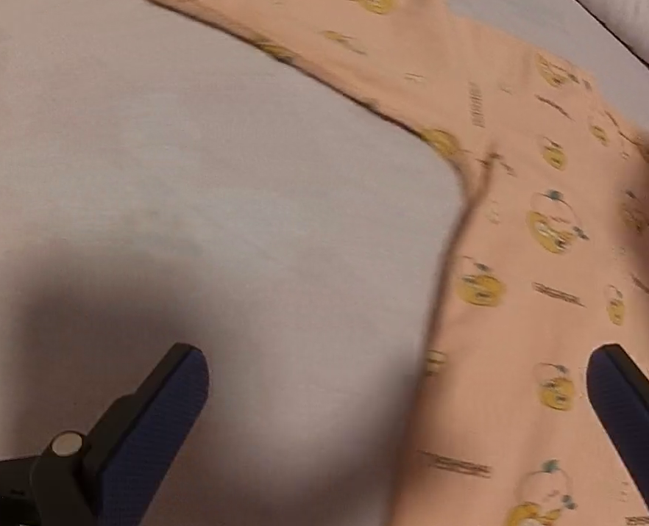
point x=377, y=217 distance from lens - 203 mm
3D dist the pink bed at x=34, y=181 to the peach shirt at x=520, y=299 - 223 mm
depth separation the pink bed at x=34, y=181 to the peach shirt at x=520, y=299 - 58 mm
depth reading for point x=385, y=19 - 257 mm
